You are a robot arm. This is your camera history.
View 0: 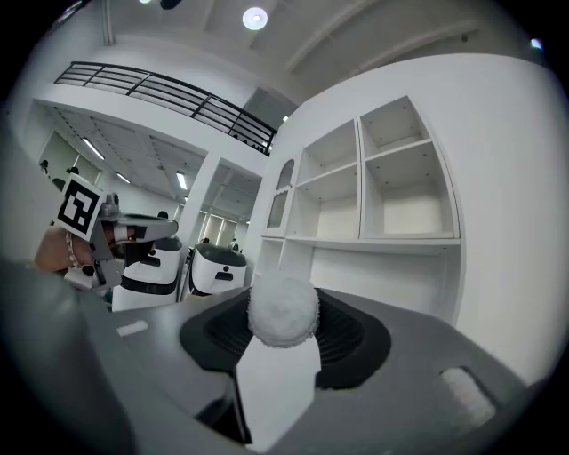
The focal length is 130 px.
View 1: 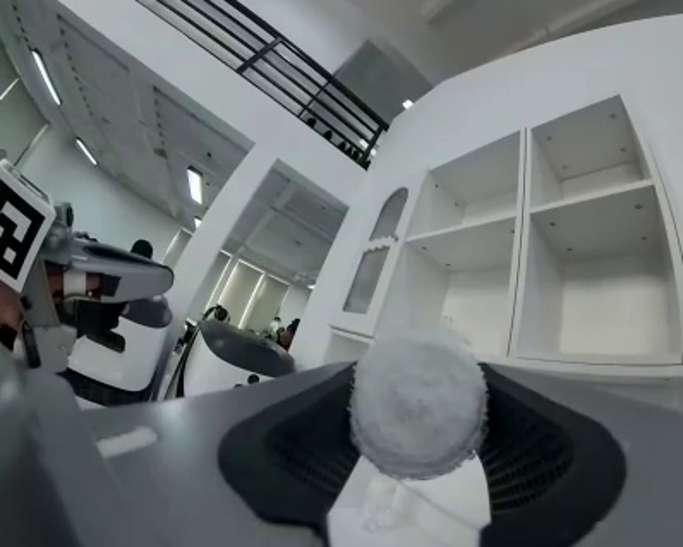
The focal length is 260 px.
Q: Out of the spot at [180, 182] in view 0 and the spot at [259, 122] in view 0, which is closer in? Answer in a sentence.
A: The spot at [259, 122] in view 0 is closer.
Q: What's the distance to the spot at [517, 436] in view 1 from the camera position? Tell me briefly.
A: Maybe 2.7 inches.
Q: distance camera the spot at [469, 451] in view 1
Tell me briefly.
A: Close to 3.2 inches.
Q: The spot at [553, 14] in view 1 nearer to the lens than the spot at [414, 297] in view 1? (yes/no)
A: no
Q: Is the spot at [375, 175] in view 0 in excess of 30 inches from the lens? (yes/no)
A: no
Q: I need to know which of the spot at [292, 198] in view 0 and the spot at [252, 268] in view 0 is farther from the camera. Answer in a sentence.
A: It's the spot at [252, 268] in view 0.
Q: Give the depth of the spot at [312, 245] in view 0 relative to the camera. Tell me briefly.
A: Maybe 30.2 inches.
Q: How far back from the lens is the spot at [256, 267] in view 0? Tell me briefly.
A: Approximately 34.5 inches.
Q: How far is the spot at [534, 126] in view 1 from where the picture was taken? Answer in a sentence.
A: I'd estimate 19.0 inches.
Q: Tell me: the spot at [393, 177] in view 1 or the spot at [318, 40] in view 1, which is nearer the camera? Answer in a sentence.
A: The closer one is the spot at [393, 177] in view 1.
